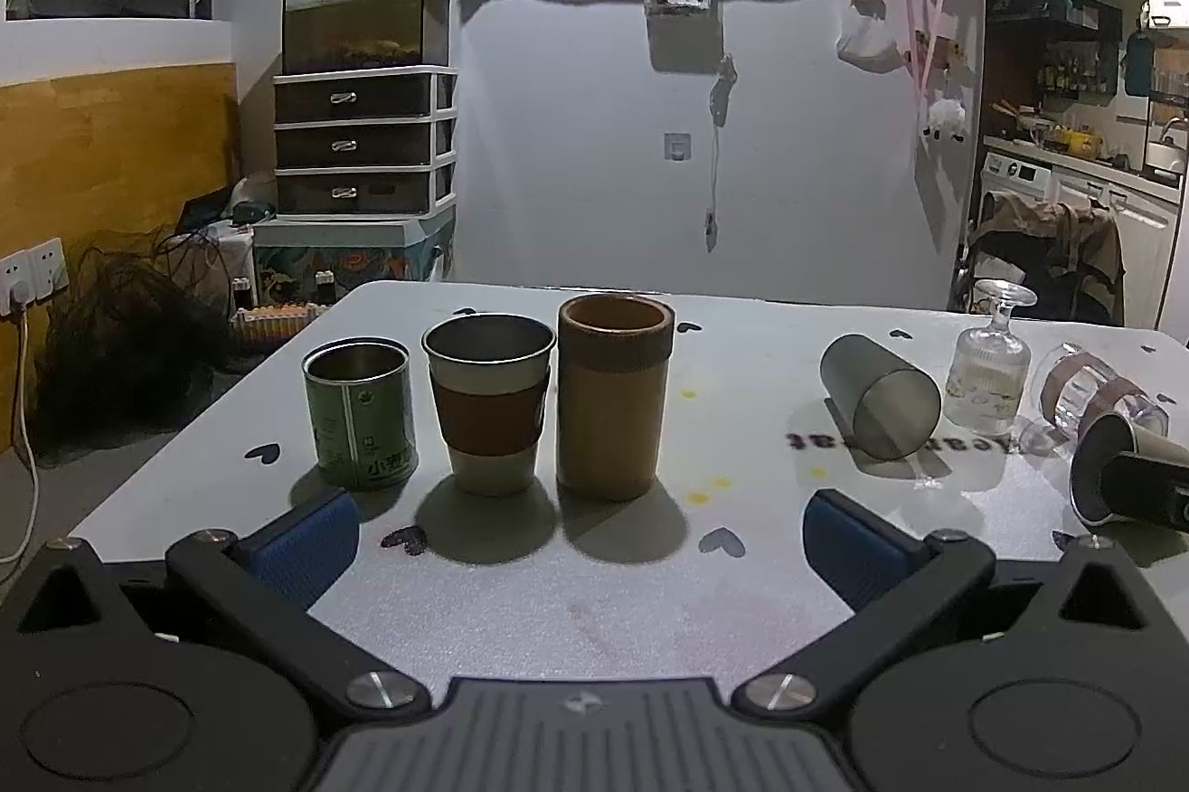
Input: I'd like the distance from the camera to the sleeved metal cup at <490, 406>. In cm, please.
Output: 39.0 centimeters.
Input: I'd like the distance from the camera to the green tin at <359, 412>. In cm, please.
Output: 40.1 centimeters.
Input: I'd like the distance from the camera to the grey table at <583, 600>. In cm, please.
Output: 33.8 centimeters.
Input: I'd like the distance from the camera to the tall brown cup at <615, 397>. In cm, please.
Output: 39.3 centimeters.
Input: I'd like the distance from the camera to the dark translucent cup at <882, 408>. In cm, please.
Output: 45.0 centimeters.
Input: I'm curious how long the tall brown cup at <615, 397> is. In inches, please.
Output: 5.2 inches.
